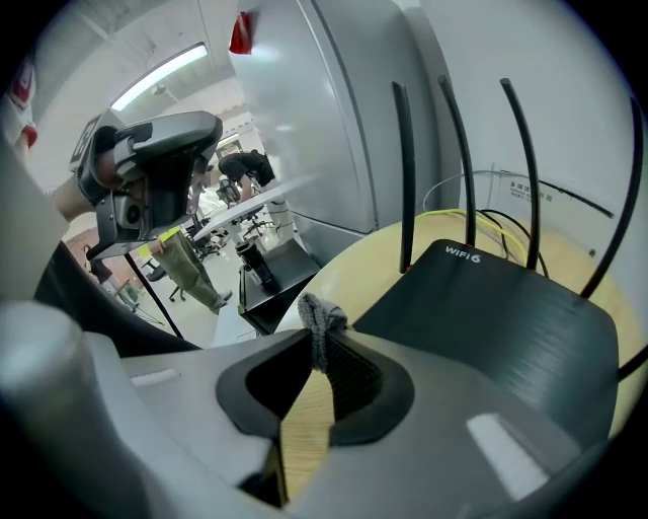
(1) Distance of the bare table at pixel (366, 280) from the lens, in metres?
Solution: 0.199 metres
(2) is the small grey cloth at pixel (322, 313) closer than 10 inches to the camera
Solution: Yes
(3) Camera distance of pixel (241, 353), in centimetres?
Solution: 6.3 centimetres
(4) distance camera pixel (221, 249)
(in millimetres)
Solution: 2641 millimetres
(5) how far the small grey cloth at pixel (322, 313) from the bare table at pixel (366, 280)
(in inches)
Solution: 4.4 inches
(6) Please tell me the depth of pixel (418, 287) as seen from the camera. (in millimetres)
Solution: 118 millimetres
